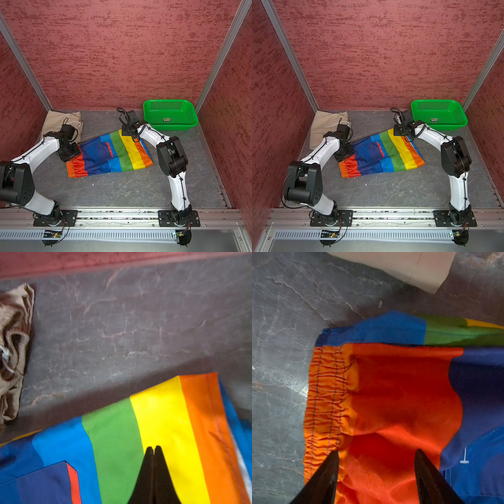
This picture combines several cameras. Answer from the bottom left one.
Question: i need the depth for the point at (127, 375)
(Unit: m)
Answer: approximately 0.241 meters

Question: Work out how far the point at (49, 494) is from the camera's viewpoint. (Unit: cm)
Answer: approximately 21.2 centimeters

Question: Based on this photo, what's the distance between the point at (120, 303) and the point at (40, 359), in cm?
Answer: approximately 20.3 centimeters

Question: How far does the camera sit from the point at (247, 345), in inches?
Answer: approximately 6.5 inches

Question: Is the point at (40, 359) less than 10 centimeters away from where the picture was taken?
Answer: no

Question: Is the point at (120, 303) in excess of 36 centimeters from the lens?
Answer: no

